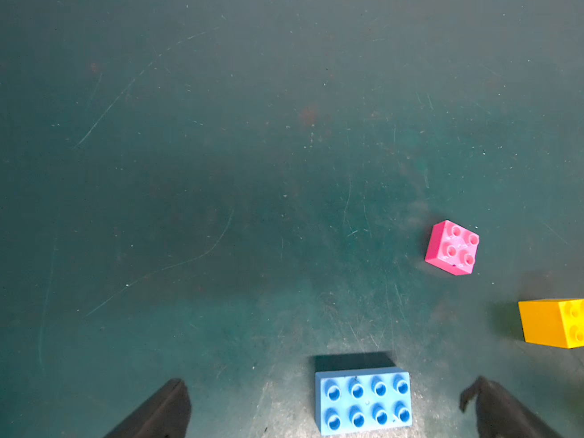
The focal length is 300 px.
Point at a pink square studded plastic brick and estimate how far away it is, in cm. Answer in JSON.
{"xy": [452, 246], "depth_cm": 22.9}
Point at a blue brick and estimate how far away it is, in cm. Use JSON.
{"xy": [363, 400], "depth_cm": 19.5}
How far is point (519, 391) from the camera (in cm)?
24.3
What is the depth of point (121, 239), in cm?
19.6
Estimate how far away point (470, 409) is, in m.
0.23
